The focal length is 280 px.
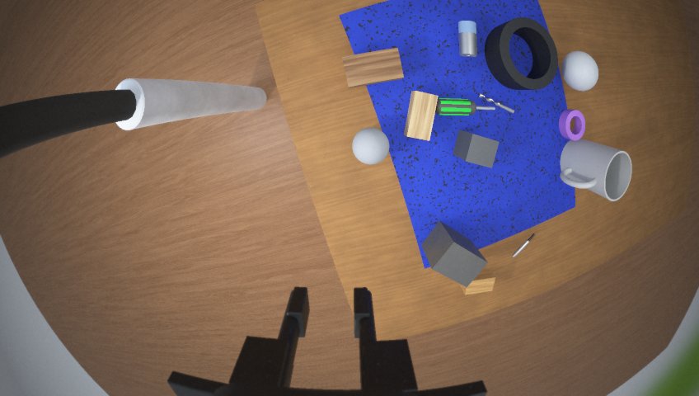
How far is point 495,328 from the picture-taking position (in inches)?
55.61

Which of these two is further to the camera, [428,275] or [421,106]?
[428,275]

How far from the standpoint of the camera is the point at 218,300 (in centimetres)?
135.3

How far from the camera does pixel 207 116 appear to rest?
3.376ft

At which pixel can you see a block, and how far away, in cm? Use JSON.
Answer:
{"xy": [420, 115], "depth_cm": 35.2}

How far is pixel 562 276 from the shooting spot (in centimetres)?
47.6

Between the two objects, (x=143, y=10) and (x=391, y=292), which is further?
(x=143, y=10)

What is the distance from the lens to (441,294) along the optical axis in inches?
18.98

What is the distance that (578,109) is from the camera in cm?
35.9

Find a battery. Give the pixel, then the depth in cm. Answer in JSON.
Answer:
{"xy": [467, 39], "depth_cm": 31.2}

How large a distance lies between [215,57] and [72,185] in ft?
4.322

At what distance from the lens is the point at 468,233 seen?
1.429 ft

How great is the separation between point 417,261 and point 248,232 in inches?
37.13

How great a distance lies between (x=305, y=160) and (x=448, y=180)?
217 mm

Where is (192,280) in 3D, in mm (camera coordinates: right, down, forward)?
(-862, 450, 1313)

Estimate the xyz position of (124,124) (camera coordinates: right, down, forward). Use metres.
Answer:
(-0.386, -0.127, 0.357)

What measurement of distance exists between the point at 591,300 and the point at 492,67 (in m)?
2.095

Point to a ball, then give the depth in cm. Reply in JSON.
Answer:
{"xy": [370, 145], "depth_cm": 34.2}

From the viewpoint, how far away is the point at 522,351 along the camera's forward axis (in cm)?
151.5

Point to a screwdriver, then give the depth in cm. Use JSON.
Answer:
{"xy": [458, 106], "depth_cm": 34.8}

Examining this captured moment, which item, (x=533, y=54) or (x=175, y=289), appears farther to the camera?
(x=175, y=289)
